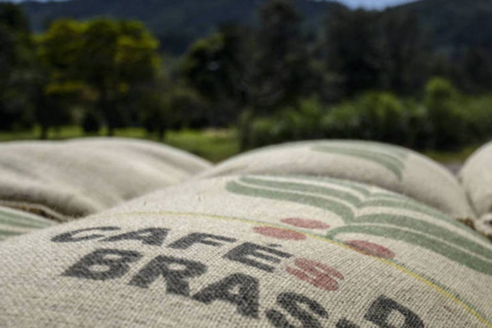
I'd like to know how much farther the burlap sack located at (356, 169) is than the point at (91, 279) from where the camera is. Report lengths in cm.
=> 73.9 centimetres
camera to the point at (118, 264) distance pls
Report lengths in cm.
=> 93.8 centimetres
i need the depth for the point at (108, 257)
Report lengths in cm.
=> 95.1 centimetres
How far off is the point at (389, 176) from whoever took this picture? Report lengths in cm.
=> 164.2 centimetres
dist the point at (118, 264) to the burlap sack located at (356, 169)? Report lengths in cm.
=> 83.3 centimetres
